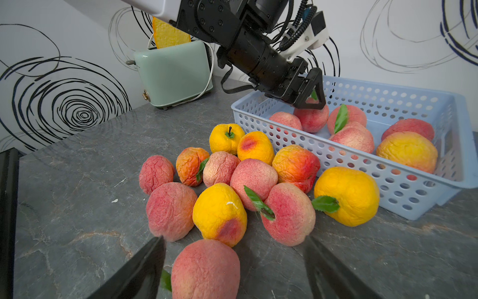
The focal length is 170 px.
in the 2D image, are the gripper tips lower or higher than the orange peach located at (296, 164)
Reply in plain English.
In the 2D image, the gripper tips appear lower than the orange peach located at (296, 164).

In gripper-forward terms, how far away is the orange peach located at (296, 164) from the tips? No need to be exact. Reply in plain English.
Ignoring sideways offset, the orange peach located at (296, 164) is ahead of the fingertips along the tool axis by 0.14 m.

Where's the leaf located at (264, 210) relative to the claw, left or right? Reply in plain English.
Relative to the end effector, the leaf located at (264, 210) falls on the right.

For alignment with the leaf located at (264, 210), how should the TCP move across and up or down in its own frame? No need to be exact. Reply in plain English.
Aligning the claw with the leaf located at (264, 210) in the gripper frame takes 0.04 m right and 0.07 m down.

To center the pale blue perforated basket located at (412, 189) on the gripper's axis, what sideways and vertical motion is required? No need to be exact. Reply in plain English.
Aligning the claw with the pale blue perforated basket located at (412, 189) in gripper coordinates takes 0.22 m right and 0.04 m down.

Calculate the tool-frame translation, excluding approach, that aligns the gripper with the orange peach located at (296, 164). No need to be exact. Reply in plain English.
To line the gripper up with the orange peach located at (296, 164) in its own frame, it should move 0.09 m right and 0.04 m down.

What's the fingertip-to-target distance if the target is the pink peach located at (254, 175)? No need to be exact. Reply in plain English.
The distance separating the pink peach located at (254, 175) from the fingertips is 0.13 m.

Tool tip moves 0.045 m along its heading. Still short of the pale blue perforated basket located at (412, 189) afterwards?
yes

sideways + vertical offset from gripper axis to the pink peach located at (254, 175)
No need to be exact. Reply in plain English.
Aligning the claw with the pink peach located at (254, 175) in the end effector's frame takes 0.03 m right and 0.04 m down.

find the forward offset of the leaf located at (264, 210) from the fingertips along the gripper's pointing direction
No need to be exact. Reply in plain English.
The remaining forward travel before the fingers are even with the leaf located at (264, 210) is 0.09 m.

